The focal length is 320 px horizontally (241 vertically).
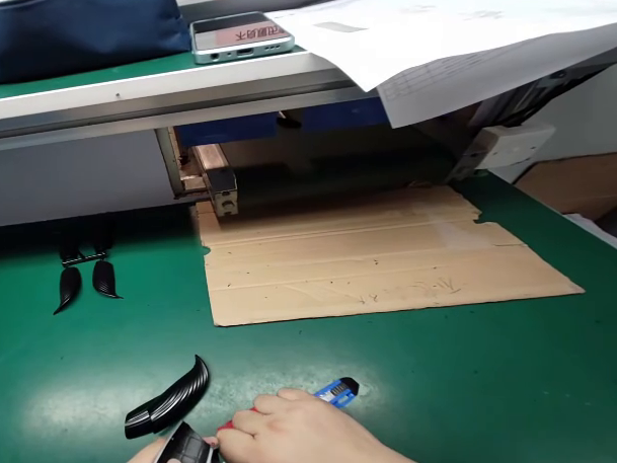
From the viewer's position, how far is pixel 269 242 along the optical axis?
58.6cm

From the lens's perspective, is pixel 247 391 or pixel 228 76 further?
pixel 247 391

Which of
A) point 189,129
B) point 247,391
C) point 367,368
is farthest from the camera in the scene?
point 189,129

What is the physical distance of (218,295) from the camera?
19.27 inches

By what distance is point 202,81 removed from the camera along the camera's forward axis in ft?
0.774

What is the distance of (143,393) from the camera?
37.0cm

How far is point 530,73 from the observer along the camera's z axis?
0.291 metres

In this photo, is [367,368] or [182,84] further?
[367,368]

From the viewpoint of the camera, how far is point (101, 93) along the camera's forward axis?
0.212 metres

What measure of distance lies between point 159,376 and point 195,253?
0.258 meters

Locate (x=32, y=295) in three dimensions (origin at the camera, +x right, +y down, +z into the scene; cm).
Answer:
(-45.9, 15.1, 43.0)

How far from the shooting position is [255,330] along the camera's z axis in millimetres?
458

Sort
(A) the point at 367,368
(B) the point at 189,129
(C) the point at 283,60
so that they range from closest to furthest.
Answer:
(C) the point at 283,60, (A) the point at 367,368, (B) the point at 189,129

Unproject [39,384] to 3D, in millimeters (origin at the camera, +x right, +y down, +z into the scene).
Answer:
(-353, 283, 347)

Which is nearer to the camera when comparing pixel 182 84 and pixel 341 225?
pixel 182 84

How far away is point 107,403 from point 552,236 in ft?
2.443

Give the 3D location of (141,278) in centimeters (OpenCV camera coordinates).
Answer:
(-27.7, 11.1, 49.4)

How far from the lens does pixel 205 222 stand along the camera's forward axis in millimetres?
614

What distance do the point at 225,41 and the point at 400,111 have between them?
0.828ft

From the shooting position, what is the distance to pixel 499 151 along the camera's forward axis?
68.6 cm

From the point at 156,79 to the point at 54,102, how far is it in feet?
0.288

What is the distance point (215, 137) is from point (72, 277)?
430 millimetres

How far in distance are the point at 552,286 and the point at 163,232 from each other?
1.952 ft
